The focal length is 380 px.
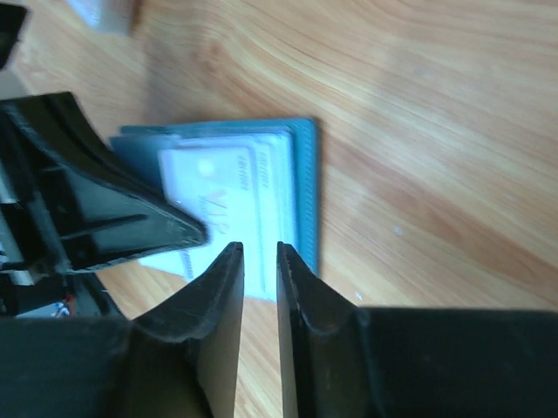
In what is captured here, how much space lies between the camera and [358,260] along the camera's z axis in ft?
0.590

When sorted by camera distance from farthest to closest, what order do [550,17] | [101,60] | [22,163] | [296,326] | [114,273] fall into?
[114,273]
[101,60]
[22,163]
[550,17]
[296,326]

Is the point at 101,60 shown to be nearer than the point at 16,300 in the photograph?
Yes

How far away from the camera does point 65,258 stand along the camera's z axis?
201 millimetres

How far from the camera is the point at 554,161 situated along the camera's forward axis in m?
0.124

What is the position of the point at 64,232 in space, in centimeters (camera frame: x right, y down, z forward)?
(-11.8, 1.3, 20.0)

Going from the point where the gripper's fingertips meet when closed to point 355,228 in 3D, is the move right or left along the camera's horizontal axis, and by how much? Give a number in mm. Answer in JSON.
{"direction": "right", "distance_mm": 49}

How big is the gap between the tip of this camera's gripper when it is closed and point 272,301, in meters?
0.085

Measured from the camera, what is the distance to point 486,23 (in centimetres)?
12.9

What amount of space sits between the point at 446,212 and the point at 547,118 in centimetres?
4.5

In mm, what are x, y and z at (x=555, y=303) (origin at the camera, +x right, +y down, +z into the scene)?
(94, 32, 131)

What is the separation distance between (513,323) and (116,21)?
298 mm

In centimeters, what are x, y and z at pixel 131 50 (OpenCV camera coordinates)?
(-11.2, -12.0, 27.5)

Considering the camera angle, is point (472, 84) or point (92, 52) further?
point (92, 52)

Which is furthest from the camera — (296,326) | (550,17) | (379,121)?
(379,121)

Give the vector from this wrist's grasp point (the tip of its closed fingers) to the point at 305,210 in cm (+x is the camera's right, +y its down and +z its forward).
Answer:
(2.7, -1.7, 3.9)

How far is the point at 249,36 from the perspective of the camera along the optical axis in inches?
7.79

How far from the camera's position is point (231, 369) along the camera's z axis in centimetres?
9.3

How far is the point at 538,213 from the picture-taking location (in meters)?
0.130

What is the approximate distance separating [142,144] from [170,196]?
3.7 cm

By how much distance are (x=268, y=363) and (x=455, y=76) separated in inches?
7.47

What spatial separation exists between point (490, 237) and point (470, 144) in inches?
1.38

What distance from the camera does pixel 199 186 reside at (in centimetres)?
20.7

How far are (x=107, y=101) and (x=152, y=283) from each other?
163 millimetres

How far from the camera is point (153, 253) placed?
215 mm

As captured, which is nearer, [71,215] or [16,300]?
[71,215]

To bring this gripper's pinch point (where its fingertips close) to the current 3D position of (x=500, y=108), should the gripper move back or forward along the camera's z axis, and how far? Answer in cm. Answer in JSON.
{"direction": "back", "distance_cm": 1.8}
